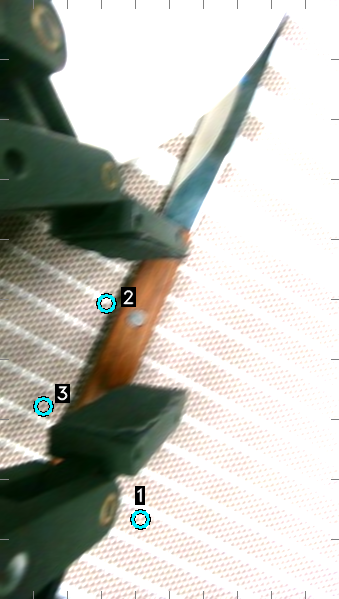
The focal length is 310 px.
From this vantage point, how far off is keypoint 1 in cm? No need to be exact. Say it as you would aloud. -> twelve centimetres
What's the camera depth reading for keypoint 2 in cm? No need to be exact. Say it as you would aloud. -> twelve centimetres
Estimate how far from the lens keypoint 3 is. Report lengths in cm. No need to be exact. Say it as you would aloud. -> twelve centimetres
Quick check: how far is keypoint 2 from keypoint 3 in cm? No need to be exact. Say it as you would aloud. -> five centimetres
